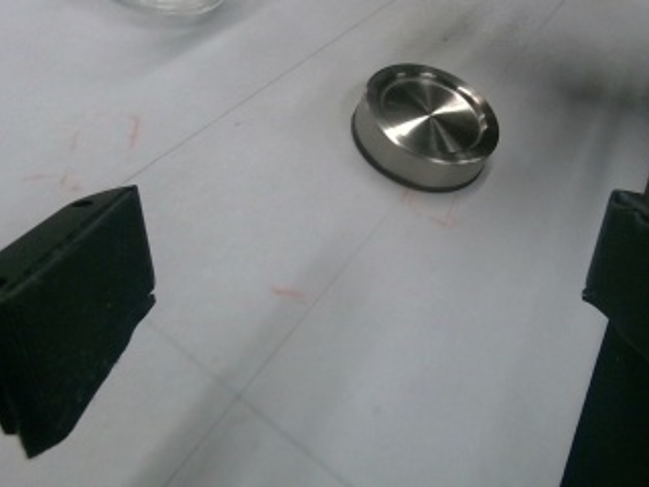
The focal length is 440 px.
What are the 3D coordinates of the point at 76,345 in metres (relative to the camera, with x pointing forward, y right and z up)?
(0.067, -0.037, -0.015)

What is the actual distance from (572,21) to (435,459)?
1.186 ft

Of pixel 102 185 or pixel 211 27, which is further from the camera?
pixel 211 27

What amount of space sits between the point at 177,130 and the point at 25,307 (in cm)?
15.9

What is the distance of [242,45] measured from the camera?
244 millimetres

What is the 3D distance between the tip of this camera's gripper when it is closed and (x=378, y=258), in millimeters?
81

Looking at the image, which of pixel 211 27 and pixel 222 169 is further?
pixel 211 27

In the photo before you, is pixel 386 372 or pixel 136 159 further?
pixel 136 159

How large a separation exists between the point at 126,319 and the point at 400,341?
11.3 centimetres

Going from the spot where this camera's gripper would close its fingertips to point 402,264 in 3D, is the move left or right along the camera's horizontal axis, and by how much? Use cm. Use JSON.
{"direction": "right", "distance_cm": 2.4}

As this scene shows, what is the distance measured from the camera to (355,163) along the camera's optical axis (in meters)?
0.214

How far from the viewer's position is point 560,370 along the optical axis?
17.5cm

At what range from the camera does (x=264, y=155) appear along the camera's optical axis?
20.5 centimetres

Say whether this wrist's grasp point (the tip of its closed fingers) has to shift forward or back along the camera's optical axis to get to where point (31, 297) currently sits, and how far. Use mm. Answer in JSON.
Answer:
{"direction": "back", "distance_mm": 49}

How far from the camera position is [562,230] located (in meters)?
0.218

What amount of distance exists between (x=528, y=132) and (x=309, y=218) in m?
0.153

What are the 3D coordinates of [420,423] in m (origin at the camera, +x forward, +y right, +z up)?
(0.153, 0.034, -0.063)

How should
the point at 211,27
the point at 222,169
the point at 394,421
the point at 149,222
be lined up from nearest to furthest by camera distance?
1. the point at 394,421
2. the point at 149,222
3. the point at 222,169
4. the point at 211,27

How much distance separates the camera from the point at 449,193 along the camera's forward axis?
216 mm

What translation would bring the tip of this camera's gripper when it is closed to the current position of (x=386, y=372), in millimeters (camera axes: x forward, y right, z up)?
(53, 13, -52)

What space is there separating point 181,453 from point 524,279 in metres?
0.156

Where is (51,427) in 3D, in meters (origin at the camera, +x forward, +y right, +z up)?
(0.063, -0.039, -0.026)

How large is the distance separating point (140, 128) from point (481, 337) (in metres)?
0.172

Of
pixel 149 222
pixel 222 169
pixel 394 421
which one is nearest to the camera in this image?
pixel 394 421

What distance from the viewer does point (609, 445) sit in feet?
0.530

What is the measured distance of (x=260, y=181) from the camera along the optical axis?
196mm

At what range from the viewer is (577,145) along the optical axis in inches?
10.24
